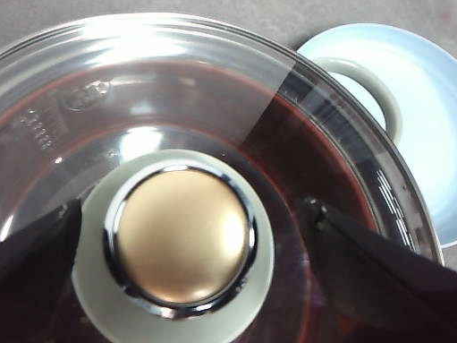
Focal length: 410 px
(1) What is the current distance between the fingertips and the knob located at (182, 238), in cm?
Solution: About 1.6 cm.
